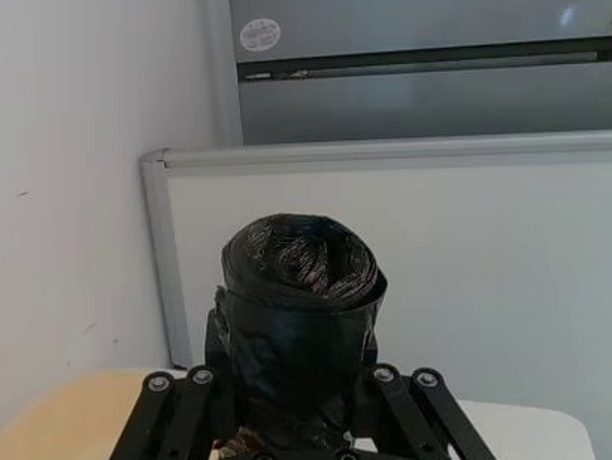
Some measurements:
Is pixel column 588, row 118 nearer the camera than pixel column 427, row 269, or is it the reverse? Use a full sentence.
Looking at pixel column 588, row 118 and pixel column 427, row 269, what sits nearer the lens is pixel column 427, row 269.
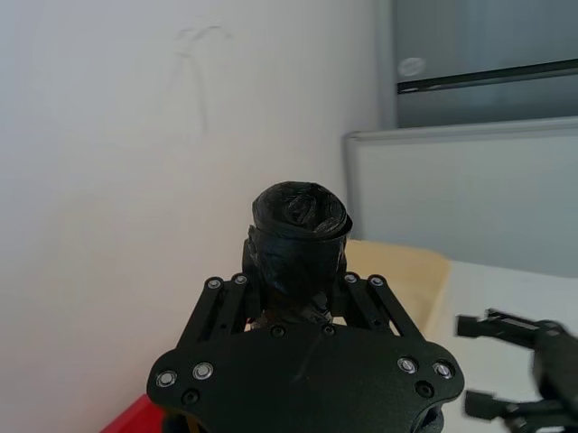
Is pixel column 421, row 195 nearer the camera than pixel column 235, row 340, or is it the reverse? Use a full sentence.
Looking at pixel column 421, row 195 and pixel column 235, row 340, what sits nearer the lens is pixel column 235, row 340.
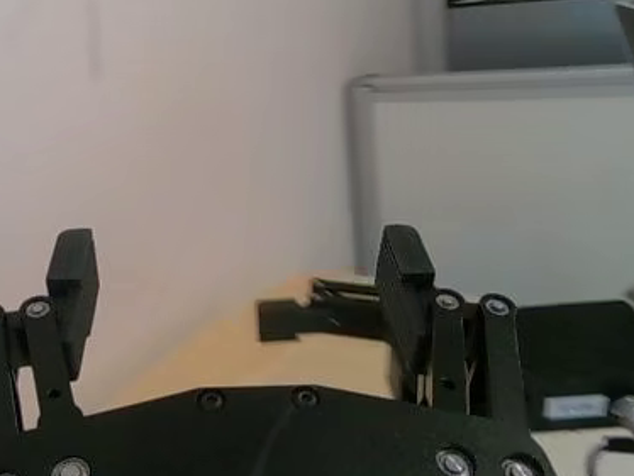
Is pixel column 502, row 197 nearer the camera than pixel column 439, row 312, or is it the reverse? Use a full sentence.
Looking at pixel column 502, row 197 and pixel column 439, row 312, what sits nearer the lens is pixel column 439, row 312.
